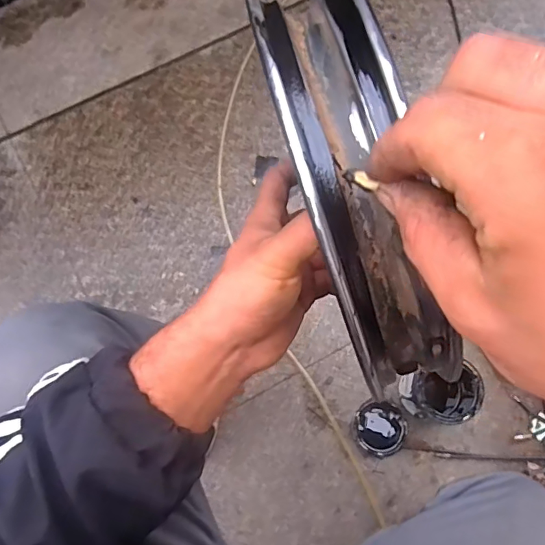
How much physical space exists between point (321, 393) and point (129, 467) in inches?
24.76

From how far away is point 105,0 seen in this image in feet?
3.626

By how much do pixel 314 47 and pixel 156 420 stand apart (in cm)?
22.7

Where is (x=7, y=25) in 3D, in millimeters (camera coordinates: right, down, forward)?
(-554, -516, 1104)

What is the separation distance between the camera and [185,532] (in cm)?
49.1

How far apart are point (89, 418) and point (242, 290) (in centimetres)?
11.8

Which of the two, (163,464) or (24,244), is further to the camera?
(24,244)

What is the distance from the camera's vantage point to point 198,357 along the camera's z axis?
0.299 metres

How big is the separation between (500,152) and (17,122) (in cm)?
111.2

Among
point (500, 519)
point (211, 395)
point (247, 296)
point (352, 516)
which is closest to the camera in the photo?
point (247, 296)

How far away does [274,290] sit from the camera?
0.929 feet

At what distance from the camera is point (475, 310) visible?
141mm

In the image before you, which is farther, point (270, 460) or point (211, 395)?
point (270, 460)

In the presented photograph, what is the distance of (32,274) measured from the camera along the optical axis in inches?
37.81

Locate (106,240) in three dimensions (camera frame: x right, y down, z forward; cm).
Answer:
(-31.6, -5.9, 96.7)

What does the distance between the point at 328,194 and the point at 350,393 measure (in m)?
0.725

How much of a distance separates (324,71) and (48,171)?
2.972 feet

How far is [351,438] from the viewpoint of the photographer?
0.858 meters

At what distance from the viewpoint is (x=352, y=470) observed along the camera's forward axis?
850 millimetres

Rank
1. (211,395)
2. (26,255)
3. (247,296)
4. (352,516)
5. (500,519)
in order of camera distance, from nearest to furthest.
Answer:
(247,296), (211,395), (500,519), (352,516), (26,255)

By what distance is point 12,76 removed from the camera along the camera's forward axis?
1.067 meters

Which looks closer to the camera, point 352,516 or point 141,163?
point 352,516

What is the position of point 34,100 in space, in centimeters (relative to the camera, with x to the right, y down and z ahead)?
(-48.0, -34.5, 105.0)
